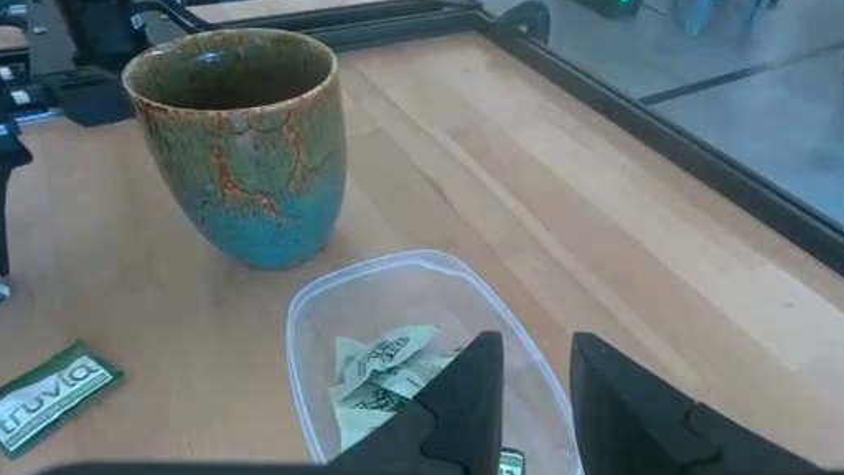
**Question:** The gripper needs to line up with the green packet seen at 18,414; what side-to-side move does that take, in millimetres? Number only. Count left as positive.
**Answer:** +224

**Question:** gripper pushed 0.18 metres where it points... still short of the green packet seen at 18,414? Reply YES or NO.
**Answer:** NO

